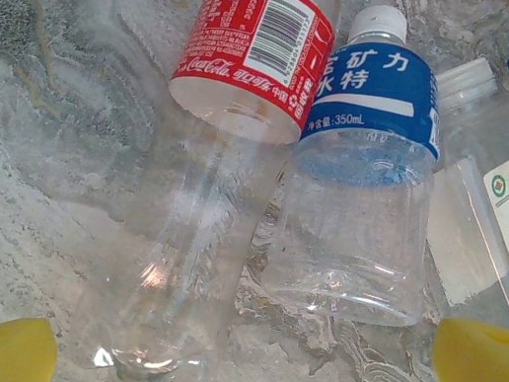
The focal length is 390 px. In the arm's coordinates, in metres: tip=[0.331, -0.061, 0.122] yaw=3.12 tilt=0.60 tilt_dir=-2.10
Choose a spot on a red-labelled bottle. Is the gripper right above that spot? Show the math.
Red-labelled bottle: pixel (213, 155)
Going straight down, the gripper lands at: (175, 279)
Gap right in the picture ≈ 0.019 m
Gap up in the picture ≈ 0.063 m
Picture right, in the arm's axes = (cos(yaw), sin(yaw)) = (cos(3.12), sin(3.12)) = (-1.000, 0.022)
Picture up, in the arm's axes = (-sin(yaw), cos(yaw)) = (-0.022, -1.000)
Move = gap right × picture right + gap up × picture up = 0.019 × (-1.000, 0.022) + 0.063 × (-0.022, -1.000) = (-0.020, -0.063) m
New position = tip + move = (0.331, -0.061) + (-0.020, -0.063) = (0.311, -0.124) m
Length of the move = √((-0.020)² + (-0.063)²) = 0.066 m
Lined up (within 0.02 m)? 0.066 ≥ 0.02, so no
